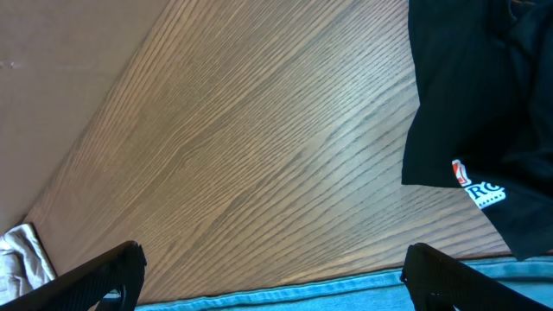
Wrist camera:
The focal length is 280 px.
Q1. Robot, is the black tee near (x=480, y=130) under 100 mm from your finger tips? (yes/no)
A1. no

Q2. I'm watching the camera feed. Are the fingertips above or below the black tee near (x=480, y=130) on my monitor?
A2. below

